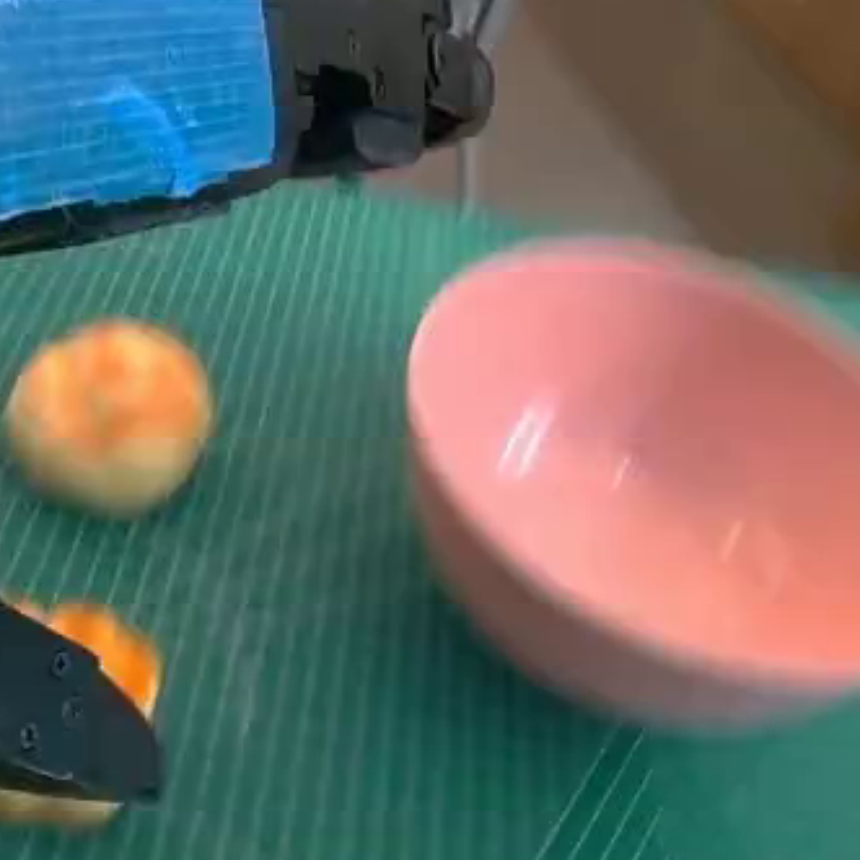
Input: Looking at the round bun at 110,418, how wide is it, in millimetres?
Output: About 75 millimeters.
